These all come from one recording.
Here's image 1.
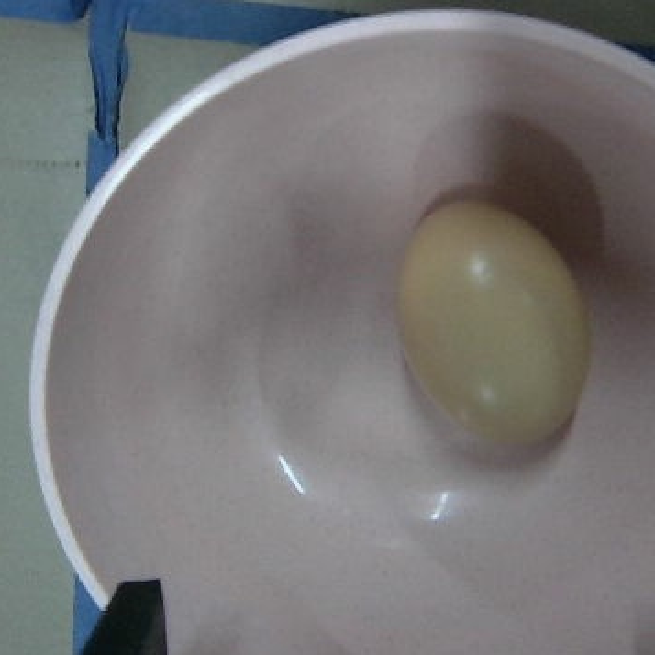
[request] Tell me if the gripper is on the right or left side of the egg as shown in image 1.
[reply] Left.
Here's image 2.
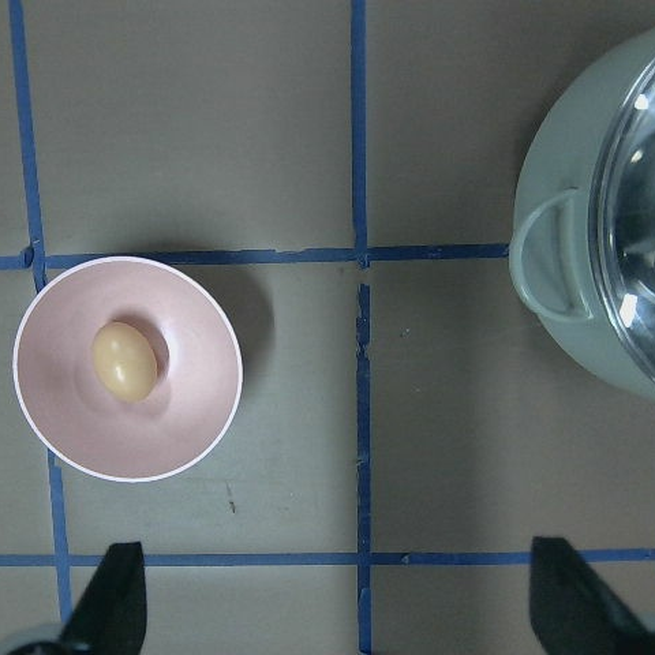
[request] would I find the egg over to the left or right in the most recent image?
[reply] Left.
